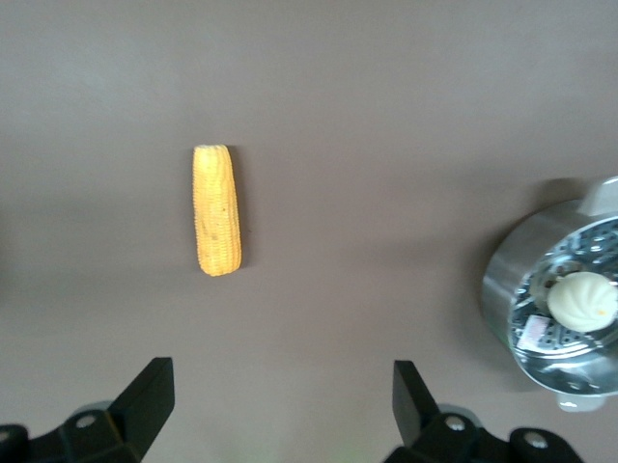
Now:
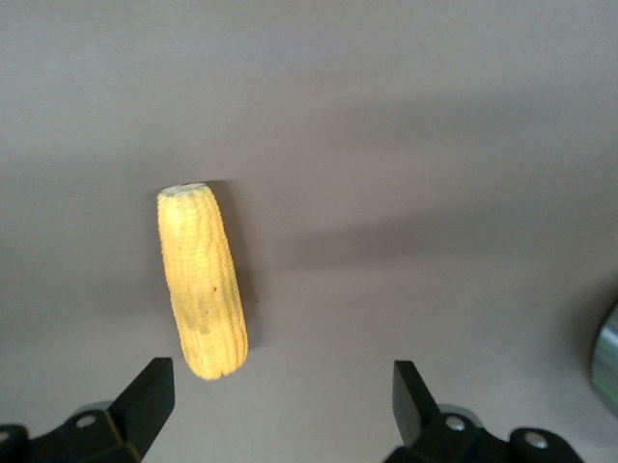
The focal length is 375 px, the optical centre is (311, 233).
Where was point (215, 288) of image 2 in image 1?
[224, 209]
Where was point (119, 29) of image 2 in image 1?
[182, 50]
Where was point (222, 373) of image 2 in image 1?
[222, 271]
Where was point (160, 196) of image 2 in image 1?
[196, 147]
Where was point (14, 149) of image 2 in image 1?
[110, 116]
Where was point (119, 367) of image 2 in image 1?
[151, 274]
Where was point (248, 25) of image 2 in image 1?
[257, 52]
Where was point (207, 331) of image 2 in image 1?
[216, 238]
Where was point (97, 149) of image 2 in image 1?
[159, 119]
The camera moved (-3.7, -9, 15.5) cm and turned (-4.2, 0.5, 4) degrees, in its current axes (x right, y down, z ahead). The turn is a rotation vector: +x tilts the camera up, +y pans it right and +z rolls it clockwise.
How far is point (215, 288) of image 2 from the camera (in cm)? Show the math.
Same point in image 1: (224, 209)
Lens distortion: small
Corrected for the turn = (224, 209) rotated by (4.2, -0.5, -4) degrees = (217, 187)
Parallax in y = 187 - 288 = -101 px
Pixels from centre = 187 - 233 = -46 px
Depth = (focal length · move down - pixels from centre · move ahead) / parallax = (375 · (-9) - (-46) · 15.5) / (-101) = (-3375 - (-713)) / (-101) = -2662 / (-101) = 26.4 cm
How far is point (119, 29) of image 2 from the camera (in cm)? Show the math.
Same point in image 1: (182, 50)
Lens distortion: small
Corrected for the turn = (182, 50) rotated by (4.2, -0.5, -4) degrees = (159, 24)
Parallax in x = 159 - 119 = 40 px
Pixels from centre = 159 - 311 = -152 px
Depth = (focal length · move right - pixels from centre · move ahead) / parallax = (375 · (-3.7) - (-152) · 15.5) / 40 = (-1387.5 - (-2356)) / 40 = 968.5 / 40 = 24.2 cm
